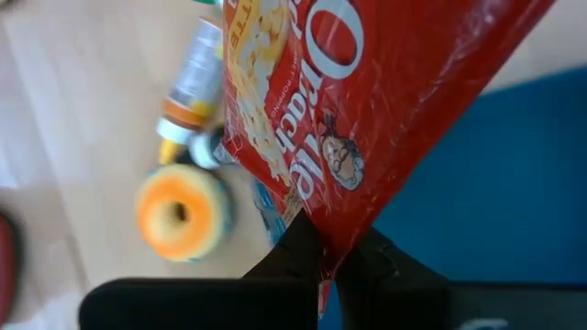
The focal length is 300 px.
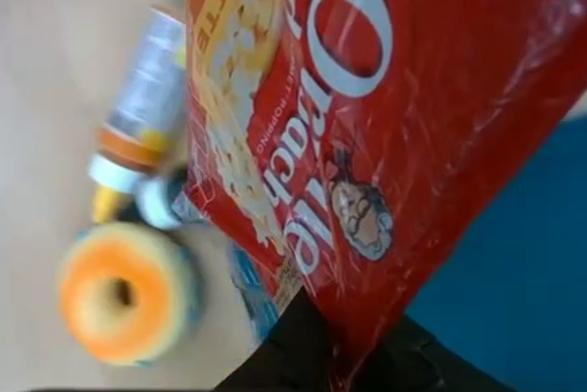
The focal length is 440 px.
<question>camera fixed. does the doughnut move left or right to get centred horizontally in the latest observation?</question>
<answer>Right.</answer>
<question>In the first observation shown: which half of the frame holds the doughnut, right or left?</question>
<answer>Left.</answer>
